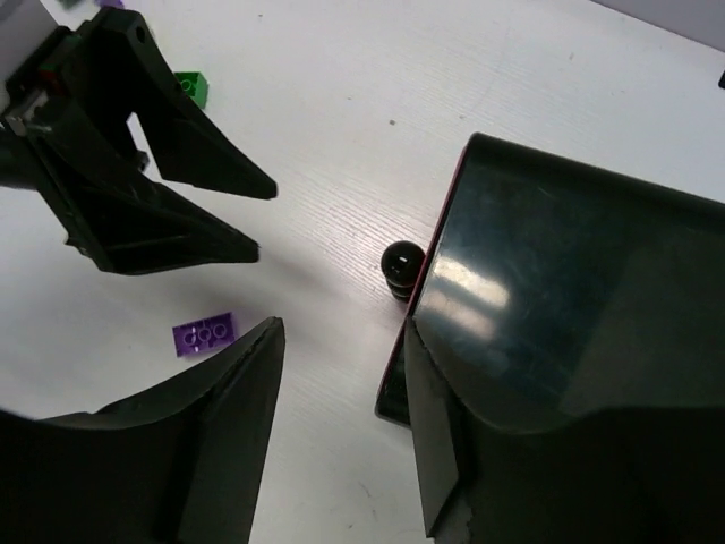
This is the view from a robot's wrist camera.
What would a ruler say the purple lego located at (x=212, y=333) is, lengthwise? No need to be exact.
The longest visible dimension of the purple lego located at (x=212, y=333) is 6 centimeters.
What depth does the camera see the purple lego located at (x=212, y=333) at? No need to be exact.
Seen from the camera, the purple lego located at (x=212, y=333) lies at a depth of 44 centimeters.
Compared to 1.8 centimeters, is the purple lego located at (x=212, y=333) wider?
yes
